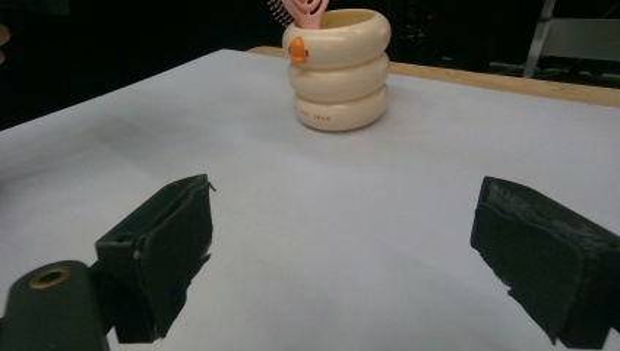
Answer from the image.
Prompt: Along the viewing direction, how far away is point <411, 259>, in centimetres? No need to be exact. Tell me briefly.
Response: From the viewpoint of this photo, point <411, 259> is 19 centimetres away.

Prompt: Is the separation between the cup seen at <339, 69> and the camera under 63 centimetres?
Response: yes

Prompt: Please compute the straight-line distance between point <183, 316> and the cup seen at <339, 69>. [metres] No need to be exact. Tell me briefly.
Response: Point <183, 316> and the cup seen at <339, 69> sit about 0.23 metres from each other.

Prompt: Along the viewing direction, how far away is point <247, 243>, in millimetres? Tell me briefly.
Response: Point <247, 243> sits 221 millimetres from the camera.

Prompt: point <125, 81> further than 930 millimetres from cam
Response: no

